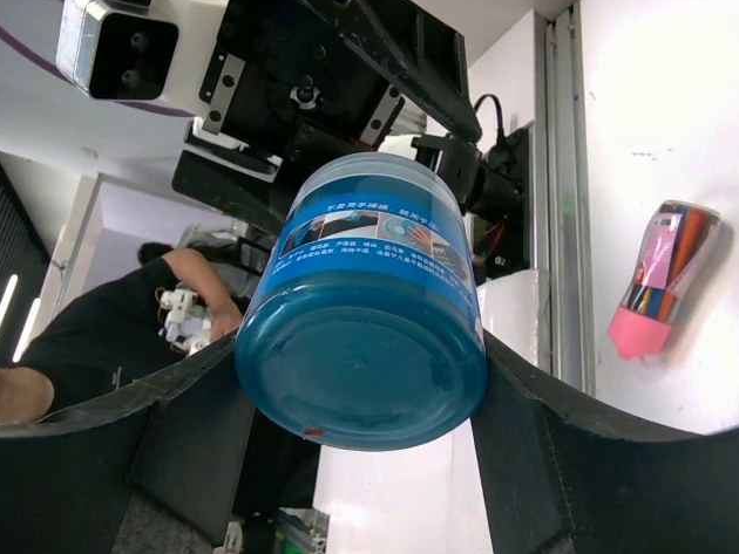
Let me know the depth of the squat blue round pot at <359, 335>. Answer: Approximately 101 mm
I want to know how far the point at <573, 36> is from the camera. Answer: Approximately 585 mm
How far away does the point at <553, 89> sit from the point where this was shot? Answer: Approximately 594 mm
Of the point at <341, 315> and the point at <286, 32>, which lies nearer to the camera? Answer: The point at <341, 315>
Work out how far the squat blue round pot at <359, 335> is from the point at <553, 89>. Answer: Approximately 609 mm
Check which of the point at <385, 108> and the point at <422, 537> is farther from the camera. Answer: The point at <422, 537>
